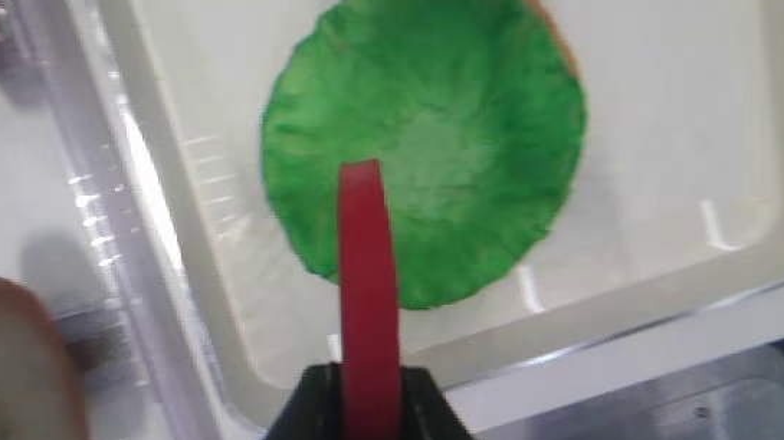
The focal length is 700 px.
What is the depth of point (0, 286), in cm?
24.0
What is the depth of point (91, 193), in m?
0.28
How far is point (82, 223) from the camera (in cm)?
27.8
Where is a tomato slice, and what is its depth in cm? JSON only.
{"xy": [364, 295], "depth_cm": 10.2}
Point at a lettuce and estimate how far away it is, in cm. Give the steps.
Location: (439, 135)
Edge pixels: (279, 218), (565, 57)
Span in the image = sqrt((565 - 279)**2 + (218 - 57)**2) = 328 px
True span ~ 11.9 cm
Distance from the camera = focal length * true span / span in the image = 700 * 11.9 / 328 = 25.4 cm
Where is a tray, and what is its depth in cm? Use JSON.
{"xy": [707, 92], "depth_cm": 28.1}
